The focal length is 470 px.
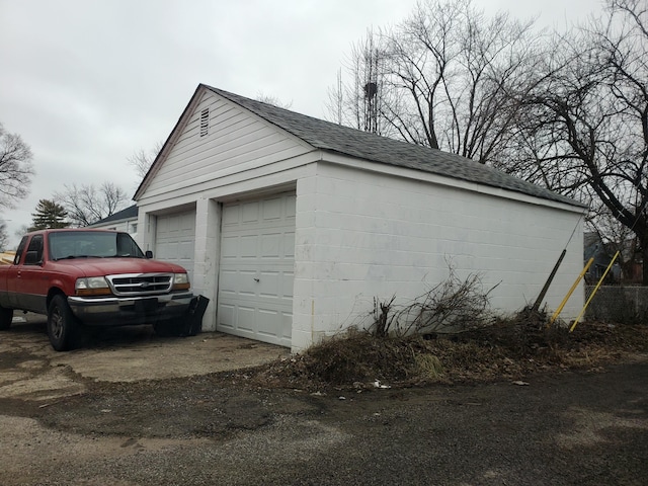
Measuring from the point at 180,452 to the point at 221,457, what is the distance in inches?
13.6

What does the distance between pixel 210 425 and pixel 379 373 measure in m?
2.55

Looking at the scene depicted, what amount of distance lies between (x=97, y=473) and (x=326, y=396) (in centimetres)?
267

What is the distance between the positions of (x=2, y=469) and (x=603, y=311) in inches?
519

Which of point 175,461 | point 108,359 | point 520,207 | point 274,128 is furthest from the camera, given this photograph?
point 520,207

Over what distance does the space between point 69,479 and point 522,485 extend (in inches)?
118

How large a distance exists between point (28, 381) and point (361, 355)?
410 cm

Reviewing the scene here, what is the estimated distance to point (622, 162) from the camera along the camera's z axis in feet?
48.3

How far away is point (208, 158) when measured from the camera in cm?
994

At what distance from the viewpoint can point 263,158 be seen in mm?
8148

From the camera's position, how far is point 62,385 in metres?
5.55

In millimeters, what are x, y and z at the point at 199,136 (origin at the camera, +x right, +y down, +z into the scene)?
(-2736, -2356, 10438)

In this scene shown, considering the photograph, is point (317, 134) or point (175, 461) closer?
point (175, 461)

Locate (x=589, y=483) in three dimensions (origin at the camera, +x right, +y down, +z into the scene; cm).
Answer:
(180, 163, 321)

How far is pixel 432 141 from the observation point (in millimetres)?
27297

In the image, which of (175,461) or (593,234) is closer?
(175,461)

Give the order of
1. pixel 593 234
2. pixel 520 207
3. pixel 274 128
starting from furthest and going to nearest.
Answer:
pixel 593 234 → pixel 520 207 → pixel 274 128

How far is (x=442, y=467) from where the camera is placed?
3.42 metres

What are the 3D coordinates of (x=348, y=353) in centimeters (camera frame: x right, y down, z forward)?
(32, 143, 609)

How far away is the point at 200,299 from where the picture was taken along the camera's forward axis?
8750 mm

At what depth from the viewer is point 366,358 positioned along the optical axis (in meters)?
6.20

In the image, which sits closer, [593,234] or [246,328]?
[246,328]

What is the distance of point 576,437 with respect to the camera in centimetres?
411
